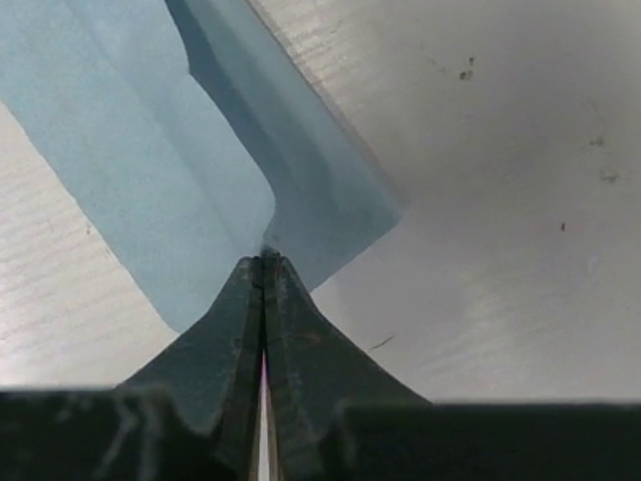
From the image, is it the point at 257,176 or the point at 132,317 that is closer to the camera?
the point at 257,176

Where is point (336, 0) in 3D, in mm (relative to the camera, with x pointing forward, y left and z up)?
(164, -4, 58)

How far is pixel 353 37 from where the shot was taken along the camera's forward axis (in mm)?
165

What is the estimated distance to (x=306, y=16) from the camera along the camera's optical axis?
165 mm

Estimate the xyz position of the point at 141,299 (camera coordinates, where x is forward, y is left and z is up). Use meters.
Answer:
(0.190, 0.050, -0.017)

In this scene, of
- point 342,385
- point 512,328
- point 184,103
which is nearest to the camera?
point 342,385

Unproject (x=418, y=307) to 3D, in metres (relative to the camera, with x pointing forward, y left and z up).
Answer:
(0.182, -0.025, -0.017)

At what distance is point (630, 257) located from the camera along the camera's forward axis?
0.173 metres

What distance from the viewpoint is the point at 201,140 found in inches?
6.52

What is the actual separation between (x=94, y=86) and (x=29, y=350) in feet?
0.267

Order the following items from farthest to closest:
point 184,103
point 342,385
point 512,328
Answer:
1. point 512,328
2. point 184,103
3. point 342,385

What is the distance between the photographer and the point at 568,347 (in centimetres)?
18.1

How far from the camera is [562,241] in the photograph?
174 mm

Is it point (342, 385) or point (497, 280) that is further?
point (497, 280)

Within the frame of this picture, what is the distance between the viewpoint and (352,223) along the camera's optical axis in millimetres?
176

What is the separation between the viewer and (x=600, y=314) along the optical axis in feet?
0.584

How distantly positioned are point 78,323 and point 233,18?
0.097 metres

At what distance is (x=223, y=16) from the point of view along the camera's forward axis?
0.165 metres

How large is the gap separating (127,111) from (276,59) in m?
0.042

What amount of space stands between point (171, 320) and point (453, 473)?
16.6cm

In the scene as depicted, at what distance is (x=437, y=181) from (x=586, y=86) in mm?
41
